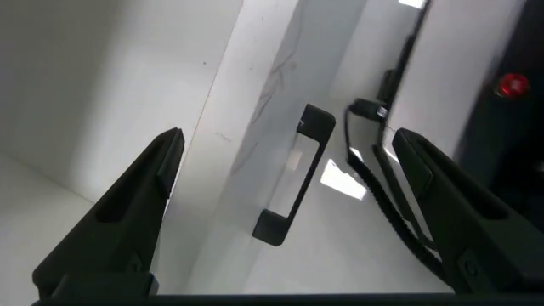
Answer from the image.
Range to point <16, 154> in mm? 359
